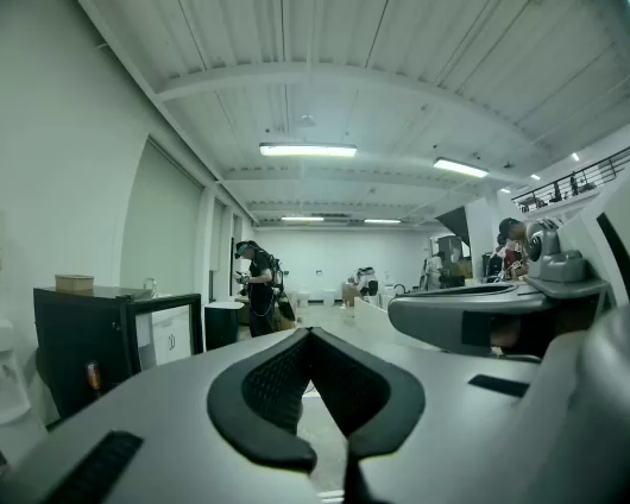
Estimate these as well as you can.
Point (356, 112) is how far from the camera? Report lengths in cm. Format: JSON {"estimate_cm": 169}
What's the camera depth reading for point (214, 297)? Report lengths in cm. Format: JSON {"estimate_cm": 337}
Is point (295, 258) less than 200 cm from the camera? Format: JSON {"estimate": false}
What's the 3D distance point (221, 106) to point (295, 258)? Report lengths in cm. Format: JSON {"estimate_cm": 398}
